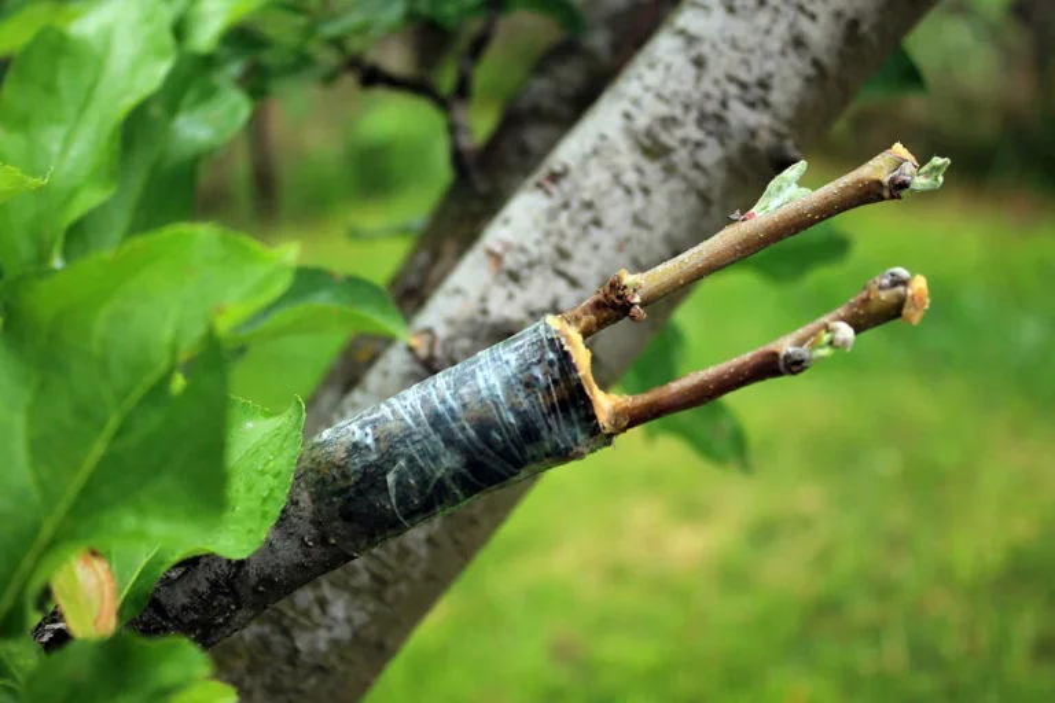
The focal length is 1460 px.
the cut end of branch at (x=585, y=375) size along longest axis (mm) = 30
longest side of the thin branch tip at (x=758, y=234) (mm) = 91
the plastic wrap on graft at (x=452, y=438)_width (mm) = 29
the cut end of branch at (x=585, y=375) z-depth (mm) = 326
